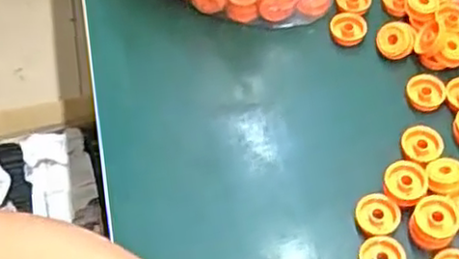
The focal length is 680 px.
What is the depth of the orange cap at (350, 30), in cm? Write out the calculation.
Endpoints: (329, 29), (367, 29)
Physical span ≈ 2.8 cm
Apparent span = 367 - 329 = 38 px
Depth = focal length · physical span / apparent span = 680 · 2.8 / 38 = 50.1 cm
